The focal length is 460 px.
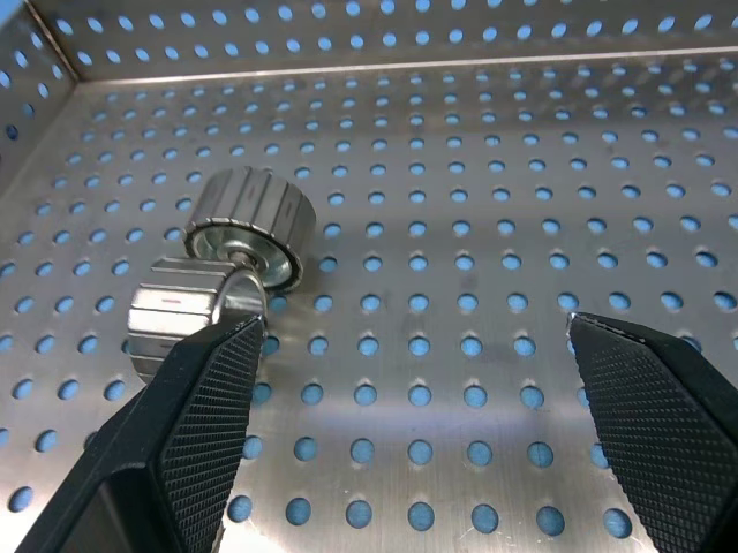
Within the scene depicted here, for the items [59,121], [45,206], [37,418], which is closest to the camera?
[37,418]

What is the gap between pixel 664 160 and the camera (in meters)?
0.186

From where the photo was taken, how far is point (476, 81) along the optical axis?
221 mm

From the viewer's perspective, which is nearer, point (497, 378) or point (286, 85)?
point (497, 378)

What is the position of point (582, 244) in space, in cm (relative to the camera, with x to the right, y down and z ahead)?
(7.9, -1.1, 16.3)

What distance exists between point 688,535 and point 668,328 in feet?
0.309

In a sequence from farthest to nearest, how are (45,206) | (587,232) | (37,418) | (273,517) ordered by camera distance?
1. (45,206)
2. (587,232)
3. (37,418)
4. (273,517)

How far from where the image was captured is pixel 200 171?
20.2cm

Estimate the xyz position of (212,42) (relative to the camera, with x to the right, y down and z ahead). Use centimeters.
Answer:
(-7.6, -11.9, 22.8)

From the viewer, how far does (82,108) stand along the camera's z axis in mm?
237

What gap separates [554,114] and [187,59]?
186 mm

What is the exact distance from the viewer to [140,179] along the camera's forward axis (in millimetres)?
201

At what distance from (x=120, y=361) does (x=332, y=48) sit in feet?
0.573

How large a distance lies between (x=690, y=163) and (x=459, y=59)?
4.50 inches

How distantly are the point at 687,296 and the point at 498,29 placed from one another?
148 millimetres

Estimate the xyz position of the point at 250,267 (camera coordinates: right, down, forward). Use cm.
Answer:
(-3.9, -0.3, 15.7)

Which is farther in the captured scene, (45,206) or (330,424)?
(45,206)

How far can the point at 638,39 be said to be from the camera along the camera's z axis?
8.50 inches

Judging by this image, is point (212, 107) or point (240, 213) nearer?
point (240, 213)

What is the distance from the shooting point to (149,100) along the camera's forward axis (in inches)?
9.23

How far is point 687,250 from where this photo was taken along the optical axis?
15.8 cm

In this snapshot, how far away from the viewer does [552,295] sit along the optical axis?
0.152 m

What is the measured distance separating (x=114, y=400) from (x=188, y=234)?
57 mm
